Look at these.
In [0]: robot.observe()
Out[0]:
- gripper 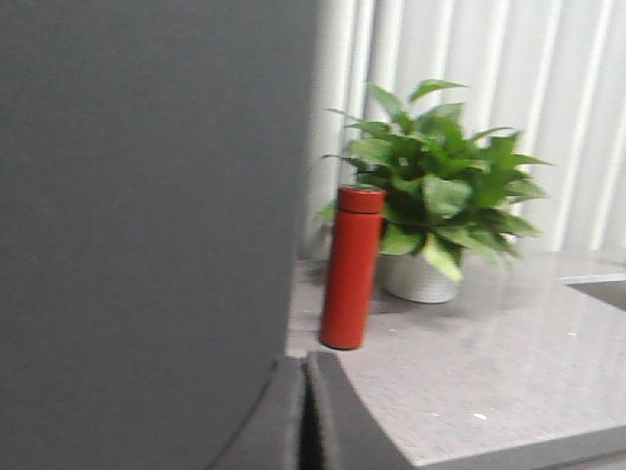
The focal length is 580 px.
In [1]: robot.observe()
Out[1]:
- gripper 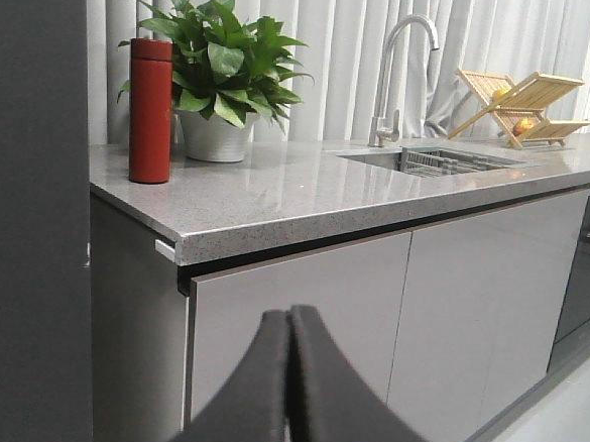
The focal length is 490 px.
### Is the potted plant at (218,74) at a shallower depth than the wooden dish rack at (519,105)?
yes

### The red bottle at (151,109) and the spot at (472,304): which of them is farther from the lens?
spot at (472,304)

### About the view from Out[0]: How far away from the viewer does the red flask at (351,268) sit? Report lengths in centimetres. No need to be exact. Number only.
78

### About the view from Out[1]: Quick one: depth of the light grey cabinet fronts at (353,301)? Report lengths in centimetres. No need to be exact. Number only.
87

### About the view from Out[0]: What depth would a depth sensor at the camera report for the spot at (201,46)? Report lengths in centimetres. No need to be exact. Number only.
35

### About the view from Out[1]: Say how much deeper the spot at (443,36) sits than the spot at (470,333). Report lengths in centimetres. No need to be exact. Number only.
73

